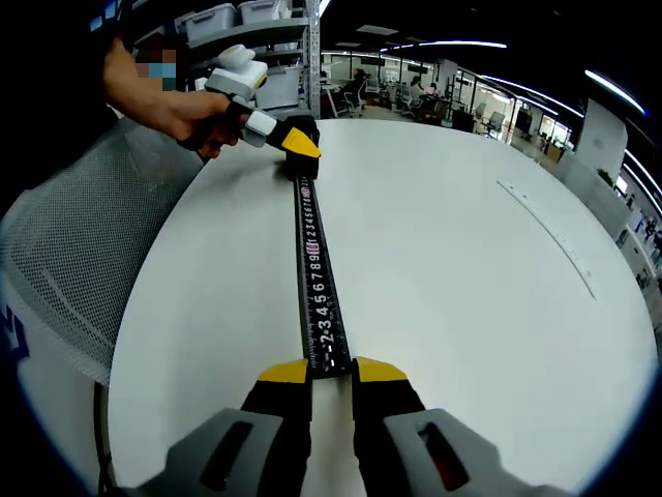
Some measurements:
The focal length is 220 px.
In this picture, how far from the camera is the numbered blade near [312, 269] (cm)?
17.0 cm
Which is more close to camera, the surface at [188, 380] or the case near [303, 166]?
the surface at [188, 380]
Verify: the surface at [214, 272] has smaller depth from the camera than the surface at [347, 75]. (yes/no)
yes
Is it more than 30 cm from the camera to the surface at [499, 241]? (yes/no)
no
What is the distance between the camera and the surface at [416, 125] (cm)?
60.9 cm
Checking: how far is the surface at [468, 371] from my camera right now (cm)?
11.7 cm
Give me the depth of the surface at [167, 343]. (Unit: cm)
12.5 cm
